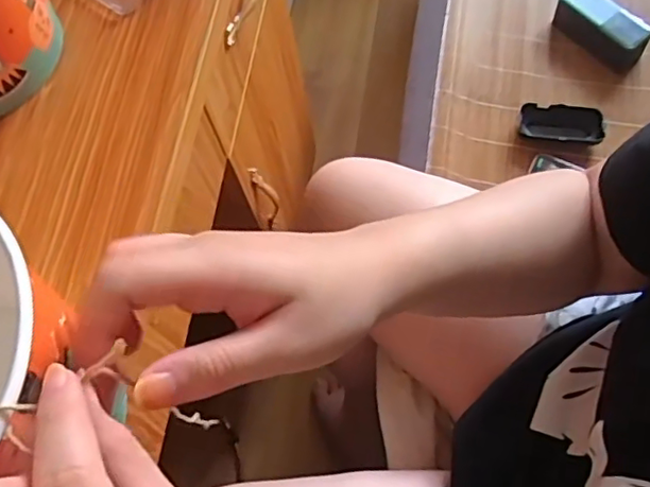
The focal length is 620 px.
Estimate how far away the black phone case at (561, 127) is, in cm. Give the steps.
Edges: (519, 120), (605, 127)
True size ≈ 11.7 cm
Size in the image = sqrt((605 - 519)^2 + (127 - 120)^2) = 86 px
Depth = focal length * true size / size in the image = 620 * 11.7 / 86 = 84.3 cm
